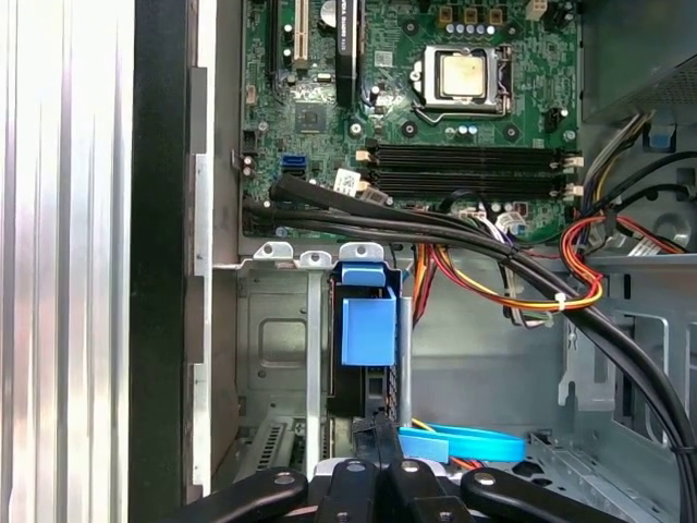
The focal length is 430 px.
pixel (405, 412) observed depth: 17.9 cm
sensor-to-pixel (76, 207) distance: 31.7 cm
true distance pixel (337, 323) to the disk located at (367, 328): 1.3 cm
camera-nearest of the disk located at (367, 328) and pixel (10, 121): the disk located at (367, 328)
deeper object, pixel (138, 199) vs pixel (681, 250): pixel (681, 250)
